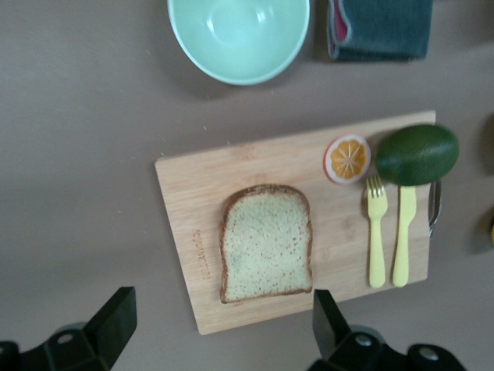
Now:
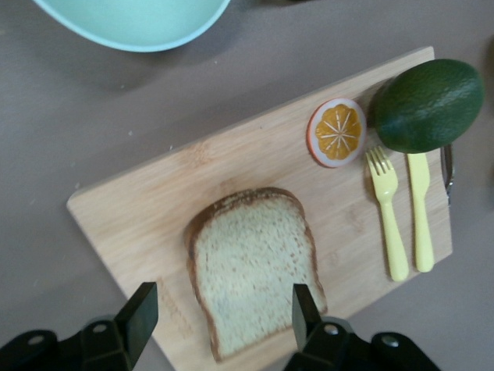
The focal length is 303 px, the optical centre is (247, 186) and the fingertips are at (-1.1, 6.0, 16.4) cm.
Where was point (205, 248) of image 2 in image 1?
[235, 216]
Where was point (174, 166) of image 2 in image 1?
[227, 156]
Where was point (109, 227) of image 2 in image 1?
[176, 186]
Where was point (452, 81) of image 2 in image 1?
[431, 141]
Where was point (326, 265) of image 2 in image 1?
[319, 256]
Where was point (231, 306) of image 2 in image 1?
[242, 263]
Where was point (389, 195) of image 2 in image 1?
[378, 215]
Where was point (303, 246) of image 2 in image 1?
[303, 234]
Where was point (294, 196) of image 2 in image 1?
[305, 197]
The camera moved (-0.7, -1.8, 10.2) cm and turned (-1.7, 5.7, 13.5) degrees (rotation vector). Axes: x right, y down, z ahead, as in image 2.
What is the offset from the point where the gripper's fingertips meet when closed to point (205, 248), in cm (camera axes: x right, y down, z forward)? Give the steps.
Match in image 1: (235, 216)
Lens distortion: small
Without the rotation = (235, 216) rotated by (1.7, -5.7, -13.5) degrees = (211, 213)
Parallax in y = 213 − 248 = -35 px
Pixels from centre = 213 − 186 = 27 px
Depth = (focal length × move down − pixels from centre × move ahead) ÷ parallax = (303 × (-1.8) − 27 × 10.2) ÷ (-35) = (-545.4 − 275.4) ÷ (-35) = -820.8 ÷ (-35) = 23.5 cm
Right of the camera = (x − centre x) × depth ÷ focal length = (205 − 247) × 23.5 ÷ 303 = -3.3 cm
Down from the camera = (y − centre y) × depth ÷ focal length = (248 − 186) × 23.5 ÷ 303 = 4.8 cm
From the fingertips = (right, down, depth) − fingertips = (-3.3, 4.8, 23.5) − (-1.1, 6.0, 16.4) = (-2.2, -1.2, 7.1) cm
Between the fingers? no
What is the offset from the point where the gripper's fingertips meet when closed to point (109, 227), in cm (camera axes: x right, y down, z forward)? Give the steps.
Match in image 1: (176, 186)
Lens distortion: small
Without the rotation = (176, 186) rotated by (1.7, -5.7, -13.5) degrees = (145, 198)
Parallax in x = 145 − 109 = 36 px
Pixels from centre = 145 − 247 = -102 px
Depth = (focal length × move right − pixels from centre × move ahead) ÷ parallax = (303 × (-0.7) − (-102) × 10.2) ÷ 36 = (-212.1 − (-1040.4)) ÷ 36 = 828.3 ÷ 36 = 23.0 cm
Right of the camera = (x − centre x) × depth ÷ focal length = (109 − 247) × 23.0 ÷ 303 = -10.5 cm
Down from the camera = (y − centre y) × depth ÷ focal length = (227 − 186) × 23.0 ÷ 303 = 3.1 cm
From the fingertips = (right, down, depth) − fingertips = (-10.5, 3.1, 23.0) − (-1.1, 6.0, 16.4) = (-9.4, -2.9, 6.6) cm
Between the fingers? no
